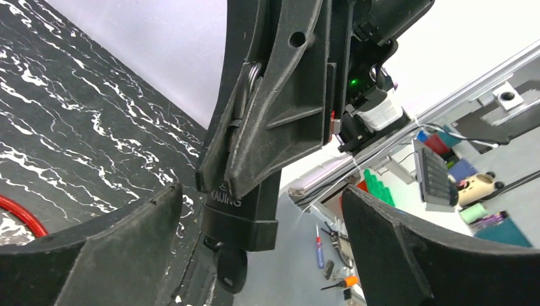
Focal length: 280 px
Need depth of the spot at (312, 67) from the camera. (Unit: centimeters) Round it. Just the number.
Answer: 15
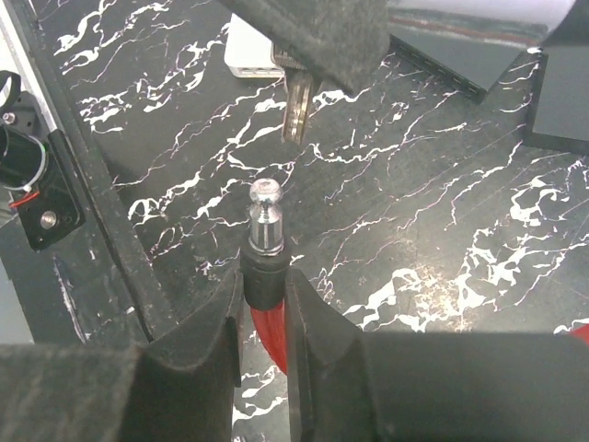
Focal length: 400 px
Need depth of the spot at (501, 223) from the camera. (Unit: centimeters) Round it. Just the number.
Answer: 34
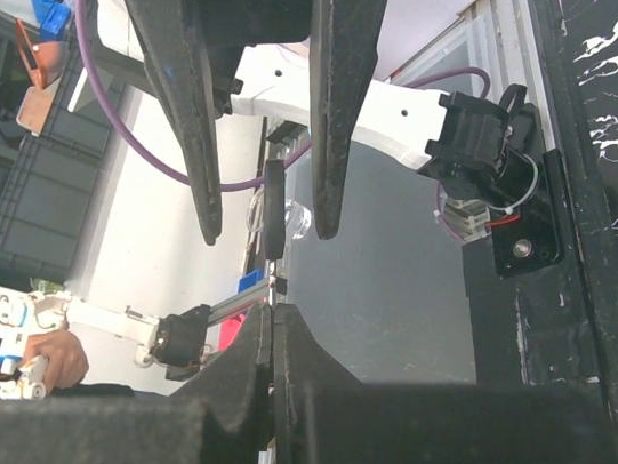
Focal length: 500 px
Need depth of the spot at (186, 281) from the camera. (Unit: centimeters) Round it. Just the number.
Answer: 203
